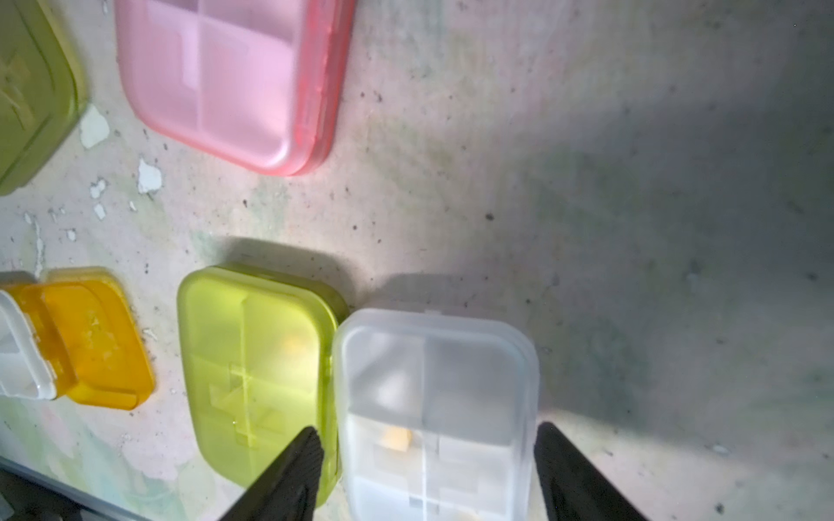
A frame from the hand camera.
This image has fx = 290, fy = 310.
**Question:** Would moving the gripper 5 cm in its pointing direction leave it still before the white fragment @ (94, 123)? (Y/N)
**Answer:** Y.

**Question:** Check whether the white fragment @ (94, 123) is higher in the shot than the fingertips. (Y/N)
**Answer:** Y.

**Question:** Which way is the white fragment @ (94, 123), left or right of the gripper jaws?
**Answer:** left

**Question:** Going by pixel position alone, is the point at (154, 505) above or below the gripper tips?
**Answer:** Below.

